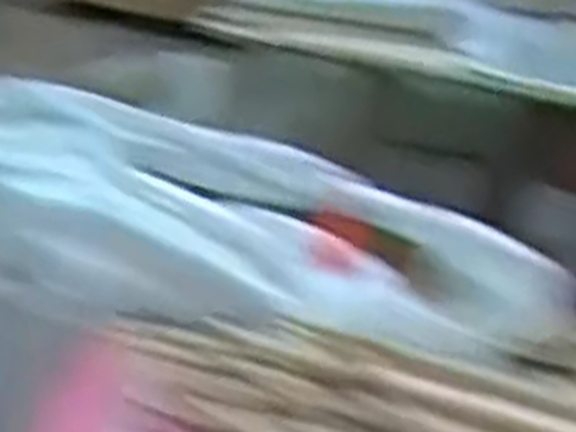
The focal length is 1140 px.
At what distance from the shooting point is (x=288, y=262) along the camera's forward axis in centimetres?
97.4

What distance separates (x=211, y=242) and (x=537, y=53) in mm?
1024

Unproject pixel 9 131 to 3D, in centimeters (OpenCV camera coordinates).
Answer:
(-25.8, -7.7, 103.2)

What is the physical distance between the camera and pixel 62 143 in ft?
3.335

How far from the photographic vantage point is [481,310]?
993 millimetres

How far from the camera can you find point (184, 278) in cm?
98.8

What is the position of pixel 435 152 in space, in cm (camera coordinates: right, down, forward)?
(31.0, -13.7, 247.7)

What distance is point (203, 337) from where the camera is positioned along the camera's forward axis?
2.668ft

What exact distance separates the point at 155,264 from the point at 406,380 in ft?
1.031

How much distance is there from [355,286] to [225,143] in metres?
0.176

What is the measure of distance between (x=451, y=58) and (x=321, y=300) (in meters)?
0.795

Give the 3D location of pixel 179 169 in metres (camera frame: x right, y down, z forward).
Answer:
(-0.100, -0.043, 1.042)

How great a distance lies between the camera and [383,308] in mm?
959

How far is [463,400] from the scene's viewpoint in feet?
2.461

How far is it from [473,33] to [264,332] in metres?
1.177

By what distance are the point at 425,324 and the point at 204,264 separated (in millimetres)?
189

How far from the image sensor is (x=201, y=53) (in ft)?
8.109

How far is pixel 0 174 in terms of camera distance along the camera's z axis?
3.278 feet

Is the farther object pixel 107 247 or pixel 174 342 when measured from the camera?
pixel 107 247

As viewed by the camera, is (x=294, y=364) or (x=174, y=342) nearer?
(x=294, y=364)

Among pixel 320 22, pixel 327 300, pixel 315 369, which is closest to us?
pixel 315 369

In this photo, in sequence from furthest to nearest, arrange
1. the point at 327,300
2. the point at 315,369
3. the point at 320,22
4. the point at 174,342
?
the point at 320,22 > the point at 327,300 > the point at 174,342 > the point at 315,369

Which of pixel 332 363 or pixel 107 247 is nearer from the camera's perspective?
pixel 332 363
